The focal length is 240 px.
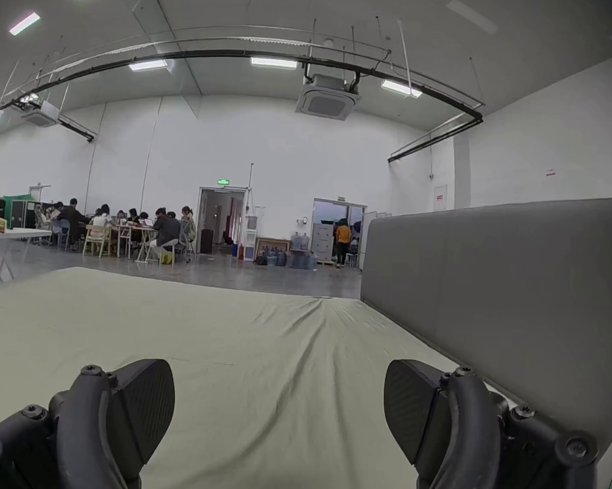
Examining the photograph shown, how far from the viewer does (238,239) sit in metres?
6.96

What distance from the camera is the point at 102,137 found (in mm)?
5897

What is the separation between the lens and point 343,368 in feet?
2.02

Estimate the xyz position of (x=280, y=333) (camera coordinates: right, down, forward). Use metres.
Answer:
(-0.086, 0.314, 0.817)

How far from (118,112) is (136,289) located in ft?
29.16

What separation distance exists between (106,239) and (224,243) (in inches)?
148.74

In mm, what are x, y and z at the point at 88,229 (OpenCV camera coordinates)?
(-4609, -372, 3794)

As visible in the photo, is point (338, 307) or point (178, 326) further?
point (338, 307)

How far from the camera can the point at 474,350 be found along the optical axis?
1.884 ft

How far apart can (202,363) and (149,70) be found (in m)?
7.96

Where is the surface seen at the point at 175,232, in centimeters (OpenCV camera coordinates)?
(-261.1, -26.4, 441.6)

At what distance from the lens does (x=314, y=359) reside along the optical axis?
652mm

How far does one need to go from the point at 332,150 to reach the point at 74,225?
744.7 cm

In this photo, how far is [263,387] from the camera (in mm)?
481

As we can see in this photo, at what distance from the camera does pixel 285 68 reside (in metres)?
5.36

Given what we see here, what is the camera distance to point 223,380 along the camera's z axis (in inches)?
18.90

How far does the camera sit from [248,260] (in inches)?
268.23

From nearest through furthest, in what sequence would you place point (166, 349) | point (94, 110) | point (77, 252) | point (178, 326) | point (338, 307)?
point (166, 349) < point (178, 326) < point (338, 307) < point (77, 252) < point (94, 110)

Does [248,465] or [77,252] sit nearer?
[248,465]

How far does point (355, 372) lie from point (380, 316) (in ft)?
1.99

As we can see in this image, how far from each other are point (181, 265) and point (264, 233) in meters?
2.84

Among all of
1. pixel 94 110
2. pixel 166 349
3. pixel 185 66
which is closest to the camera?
pixel 166 349

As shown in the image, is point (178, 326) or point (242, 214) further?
point (242, 214)
